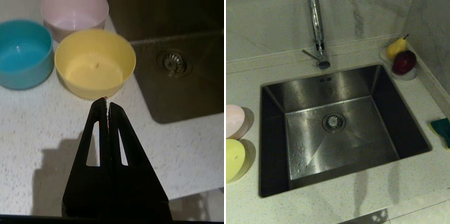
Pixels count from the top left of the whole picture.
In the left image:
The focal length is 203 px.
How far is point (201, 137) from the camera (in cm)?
29.0
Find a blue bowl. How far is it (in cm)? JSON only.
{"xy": [15, 52], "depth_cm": 35.0}
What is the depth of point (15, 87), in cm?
30.9
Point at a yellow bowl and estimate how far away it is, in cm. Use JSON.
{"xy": [94, 64], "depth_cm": 34.8}
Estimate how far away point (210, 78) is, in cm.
34.7
